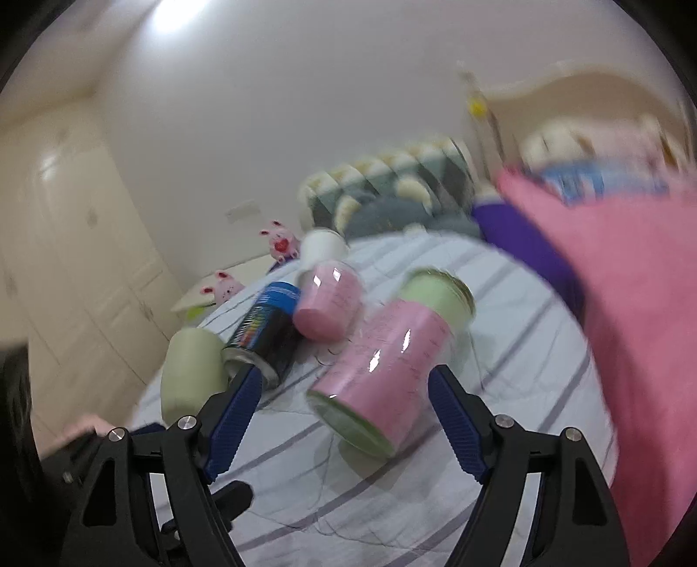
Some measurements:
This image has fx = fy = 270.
[request] is the surface at (228, 228) closer than 0.6 m to the camera
True or false?
[reply] false
[request] Estimate how far from the lens the surface at (288, 209) is.
[reply] Close to 1.306 m.
[request] Under 0.068 m from the camera, the surface at (528, 421)? True or false?
[reply] false
[request] the depth at the surface at (461, 381)?
[reply] 0.177 m.
